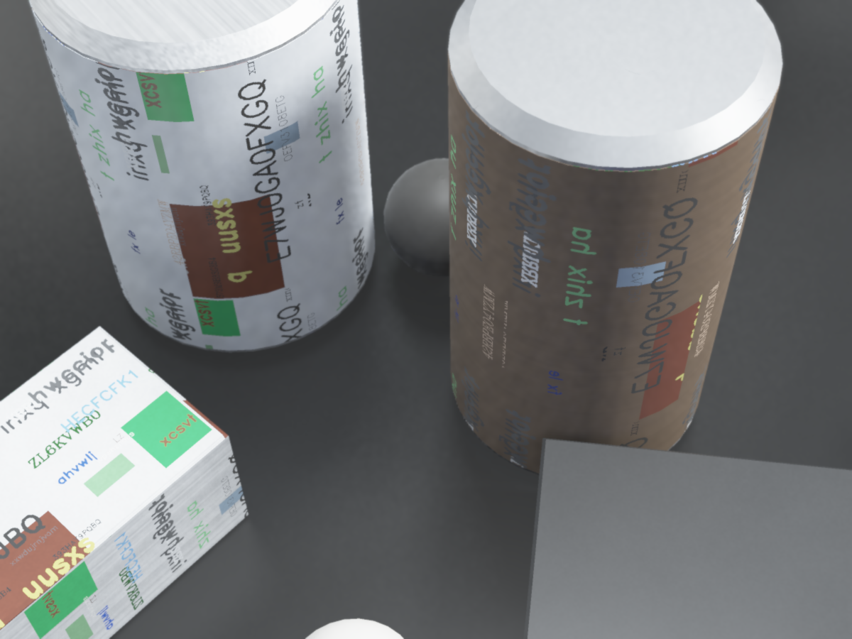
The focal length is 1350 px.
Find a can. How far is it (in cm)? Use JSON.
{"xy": [597, 210], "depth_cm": 26.0}
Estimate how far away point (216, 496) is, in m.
0.322
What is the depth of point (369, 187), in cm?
36.5
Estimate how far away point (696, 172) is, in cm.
25.5
